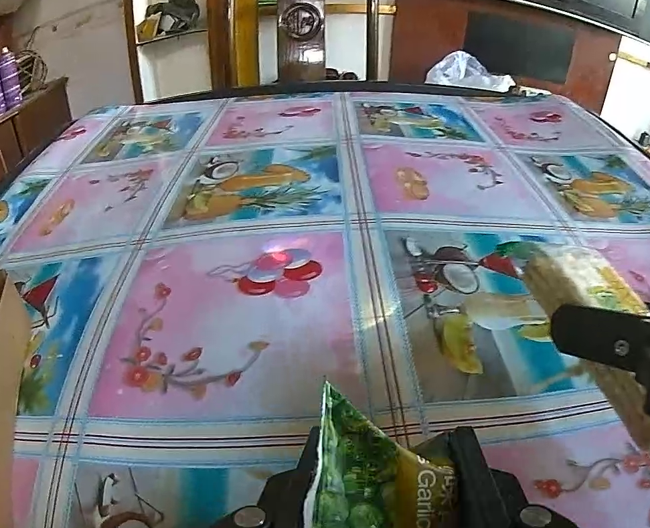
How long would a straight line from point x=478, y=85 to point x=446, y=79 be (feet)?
0.4
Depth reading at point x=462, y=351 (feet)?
0.6
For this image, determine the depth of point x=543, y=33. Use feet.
4.5
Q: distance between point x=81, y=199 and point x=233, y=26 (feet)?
2.6
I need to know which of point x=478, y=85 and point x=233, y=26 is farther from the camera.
point x=478, y=85
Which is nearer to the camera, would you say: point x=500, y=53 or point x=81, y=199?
point x=81, y=199
